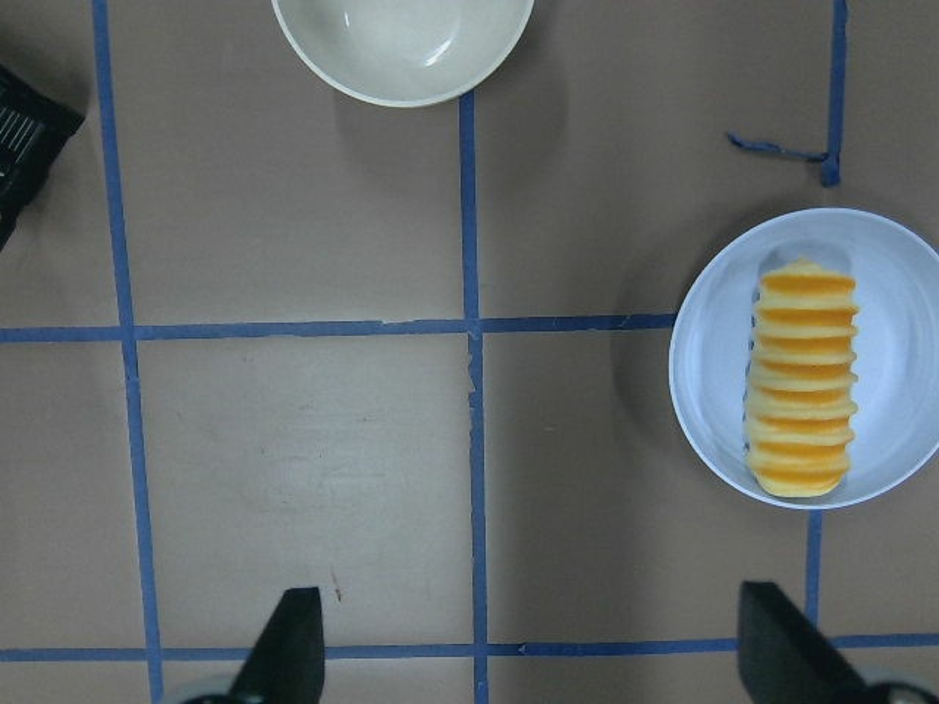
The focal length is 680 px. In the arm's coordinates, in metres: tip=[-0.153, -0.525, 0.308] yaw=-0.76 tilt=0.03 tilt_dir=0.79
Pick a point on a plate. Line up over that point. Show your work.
Plate: pixel (891, 264)
Spot straight below the gripper: (494, 399)
Error right in the image ≈ 0.265 m
Error up in the image ≈ 0.088 m
Image right, in the arm's axes = (cos(yaw), sin(yaw)) = (cos(-0.76), sin(-0.76)) = (0.725, -0.689)
Image up, in the arm's axes = (-sin(yaw), cos(yaw)) = (0.689, 0.725)
Move = error right × image right + error up × image up = 0.265 × (0.725, -0.689) + 0.088 × (0.689, 0.725) = (0.253, -0.119) m
New position = tip + move = (-0.153, -0.525) + (0.253, -0.119) = (0.100, -0.644) m
Length of the move = √(0.253² + (-0.119)²) = 0.280 m
Already lined up (within 0.02 m)? 0.280 ≥ 0.02, so no
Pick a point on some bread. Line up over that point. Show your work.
Bread: pixel (800, 407)
Spot straight below the gripper: (494, 399)
Error right in the image ≈ 0.191 m
Error up in the image ≈ -0.002 m
Image right, in the arm's axes = (cos(yaw), sin(yaw)) = (cos(-0.76), sin(-0.76)) = (0.725, -0.689)
Image up, in the arm's axes = (-sin(yaw), cos(yaw)) = (0.689, 0.725)
Move = error right × image right + error up × image up = 0.191 × (0.725, -0.689) + (-0.002) × (0.689, 0.725) = (0.137, -0.133) m
New position = tip + move = (-0.153, -0.525) + (0.137, -0.133) = (-0.016, -0.658) m
Length of the move = √(0.137² + (-0.133)²) = 0.191 m
Already lined up (within 0.02 m)? 0.191 ≥ 0.02, so no
